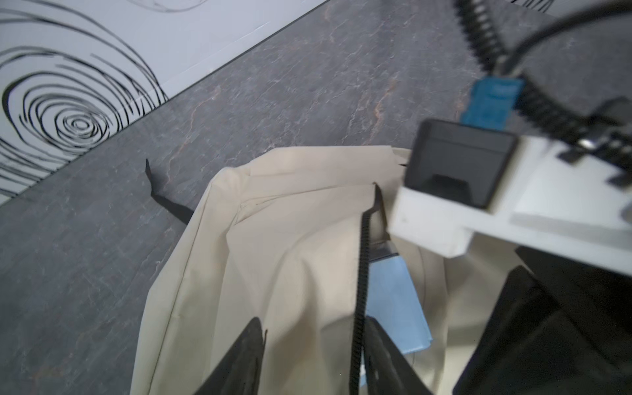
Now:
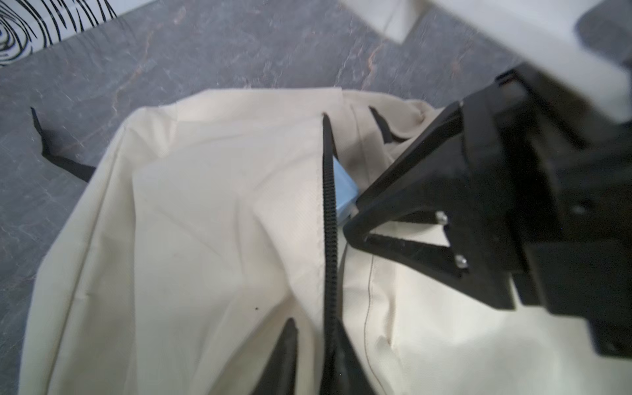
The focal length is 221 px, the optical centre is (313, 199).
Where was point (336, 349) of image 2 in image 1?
on the gripper
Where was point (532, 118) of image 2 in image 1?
moved
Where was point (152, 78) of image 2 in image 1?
[196, 147]
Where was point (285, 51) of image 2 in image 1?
[302, 111]
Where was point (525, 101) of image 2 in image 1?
moved
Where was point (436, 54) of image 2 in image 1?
[439, 95]
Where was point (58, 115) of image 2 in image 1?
[127, 184]
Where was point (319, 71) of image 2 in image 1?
[332, 125]
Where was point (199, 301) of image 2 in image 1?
hidden
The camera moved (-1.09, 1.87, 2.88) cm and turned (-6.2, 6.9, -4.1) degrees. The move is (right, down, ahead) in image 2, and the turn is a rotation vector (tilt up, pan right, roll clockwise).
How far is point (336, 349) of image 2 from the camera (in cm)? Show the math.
Match in image 1: it moves with the camera, so can't triangulate
Estimated depth: about 7.3 cm
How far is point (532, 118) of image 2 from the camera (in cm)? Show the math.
Match in image 1: it moved, so can't triangulate
Estimated depth: about 7.3 cm
